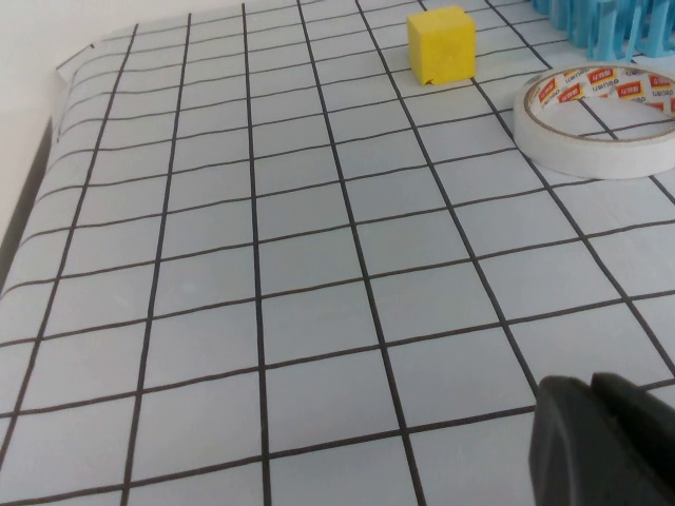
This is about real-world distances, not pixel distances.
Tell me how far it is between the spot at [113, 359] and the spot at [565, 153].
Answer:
approximately 23.9cm
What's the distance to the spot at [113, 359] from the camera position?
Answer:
approximately 27.4cm
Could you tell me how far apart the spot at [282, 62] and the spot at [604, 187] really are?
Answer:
approximately 27.7cm
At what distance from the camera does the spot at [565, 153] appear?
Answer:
approximately 33.0cm
